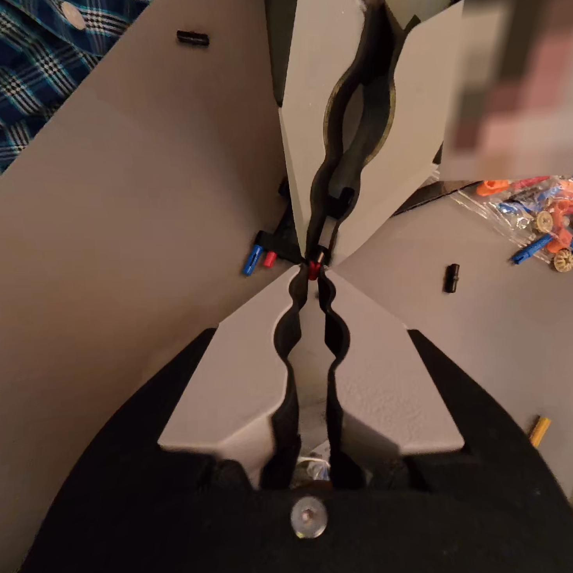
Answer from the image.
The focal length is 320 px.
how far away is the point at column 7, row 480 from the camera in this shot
156 mm.
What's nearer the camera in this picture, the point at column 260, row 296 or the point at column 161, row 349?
The point at column 260, row 296.
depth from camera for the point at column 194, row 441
64 mm.
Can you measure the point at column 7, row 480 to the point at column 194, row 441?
156 mm.
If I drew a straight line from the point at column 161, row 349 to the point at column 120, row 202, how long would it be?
80 mm.
